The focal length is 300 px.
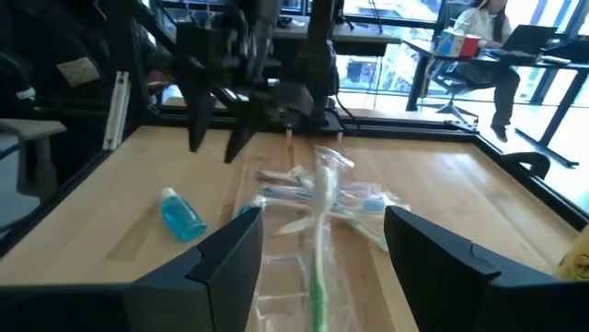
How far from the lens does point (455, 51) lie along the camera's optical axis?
2.071 meters

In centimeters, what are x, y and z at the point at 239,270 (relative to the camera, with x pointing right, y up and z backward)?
(-1.6, -2.7, -7.6)

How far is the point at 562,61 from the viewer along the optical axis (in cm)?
216.2

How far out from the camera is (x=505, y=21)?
2.548 m

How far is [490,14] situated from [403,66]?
808mm

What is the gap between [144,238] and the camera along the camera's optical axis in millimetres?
345

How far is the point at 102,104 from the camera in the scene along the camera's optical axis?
0.621 m

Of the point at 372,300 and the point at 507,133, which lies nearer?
the point at 372,300

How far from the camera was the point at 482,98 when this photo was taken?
3.117 metres

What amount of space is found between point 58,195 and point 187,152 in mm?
191

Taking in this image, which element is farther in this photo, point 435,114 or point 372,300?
point 435,114

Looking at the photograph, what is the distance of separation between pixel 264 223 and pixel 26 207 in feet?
3.657

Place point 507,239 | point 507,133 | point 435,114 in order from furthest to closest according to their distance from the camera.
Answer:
point 507,133 → point 435,114 → point 507,239

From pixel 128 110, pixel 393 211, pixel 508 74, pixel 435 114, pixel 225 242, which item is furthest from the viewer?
pixel 508 74

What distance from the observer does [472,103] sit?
10.356 feet

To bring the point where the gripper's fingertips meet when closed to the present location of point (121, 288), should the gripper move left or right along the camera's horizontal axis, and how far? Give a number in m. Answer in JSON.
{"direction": "left", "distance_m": 0.031}

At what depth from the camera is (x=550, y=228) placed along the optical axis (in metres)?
0.424

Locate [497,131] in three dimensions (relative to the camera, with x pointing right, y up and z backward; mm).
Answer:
(1938, 334, -2898)

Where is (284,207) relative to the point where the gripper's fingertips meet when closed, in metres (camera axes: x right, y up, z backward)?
(-0.032, -0.040, -0.308)

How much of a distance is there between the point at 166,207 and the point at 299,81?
345 mm

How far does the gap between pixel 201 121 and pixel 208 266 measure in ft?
0.982

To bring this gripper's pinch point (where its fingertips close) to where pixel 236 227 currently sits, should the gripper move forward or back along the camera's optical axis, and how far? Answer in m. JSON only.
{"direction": "back", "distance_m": 0.024}

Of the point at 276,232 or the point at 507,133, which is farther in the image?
the point at 507,133

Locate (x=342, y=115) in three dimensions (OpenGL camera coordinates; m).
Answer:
(0.097, 0.114, -0.682)

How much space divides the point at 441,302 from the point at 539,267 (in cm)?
39.5

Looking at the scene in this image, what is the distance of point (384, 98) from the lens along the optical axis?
10.337ft

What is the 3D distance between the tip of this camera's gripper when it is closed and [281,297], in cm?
21.9
